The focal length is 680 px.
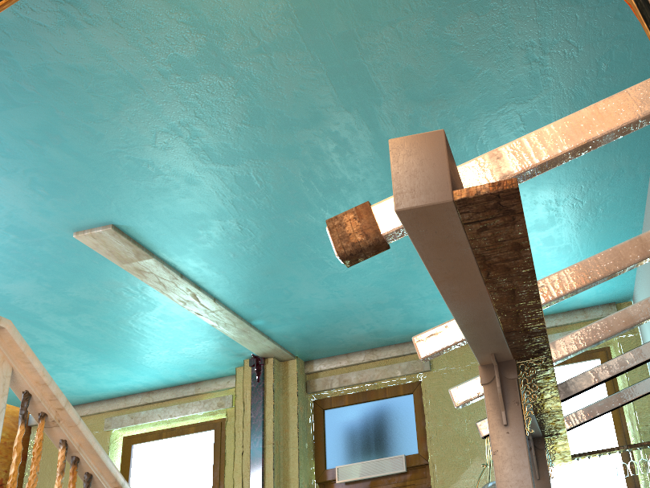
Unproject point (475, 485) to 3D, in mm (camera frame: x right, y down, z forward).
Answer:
(1864, 2952, 8091)

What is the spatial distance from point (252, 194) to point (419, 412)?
4.39 metres

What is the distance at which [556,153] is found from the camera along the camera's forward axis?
7.64 ft

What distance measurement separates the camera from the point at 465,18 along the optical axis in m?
4.13

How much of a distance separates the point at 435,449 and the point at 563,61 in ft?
18.2

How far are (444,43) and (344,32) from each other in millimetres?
627

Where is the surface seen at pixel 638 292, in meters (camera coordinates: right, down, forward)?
(3.74, 0.57, 7.64)

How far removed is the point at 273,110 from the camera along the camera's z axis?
16.1 ft

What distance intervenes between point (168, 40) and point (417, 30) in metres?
1.45

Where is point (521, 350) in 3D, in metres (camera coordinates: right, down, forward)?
(0.96, 0.52, 3.20)

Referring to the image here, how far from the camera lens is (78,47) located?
4401 mm

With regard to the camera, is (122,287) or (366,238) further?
(122,287)

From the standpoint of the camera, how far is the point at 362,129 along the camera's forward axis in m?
5.08

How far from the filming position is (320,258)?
6869 mm

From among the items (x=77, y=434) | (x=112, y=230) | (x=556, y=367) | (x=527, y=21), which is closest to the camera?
(x=527, y=21)

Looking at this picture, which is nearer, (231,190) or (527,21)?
(527,21)

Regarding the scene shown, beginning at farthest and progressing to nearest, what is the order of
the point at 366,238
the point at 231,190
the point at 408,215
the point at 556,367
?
the point at 556,367
the point at 231,190
the point at 366,238
the point at 408,215

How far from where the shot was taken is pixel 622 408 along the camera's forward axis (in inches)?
311

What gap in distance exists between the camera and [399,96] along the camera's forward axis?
15.6 ft

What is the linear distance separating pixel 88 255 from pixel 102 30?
110 inches

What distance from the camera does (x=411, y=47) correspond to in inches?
171

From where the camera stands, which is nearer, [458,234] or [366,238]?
[458,234]

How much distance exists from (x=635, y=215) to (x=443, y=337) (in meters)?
3.76
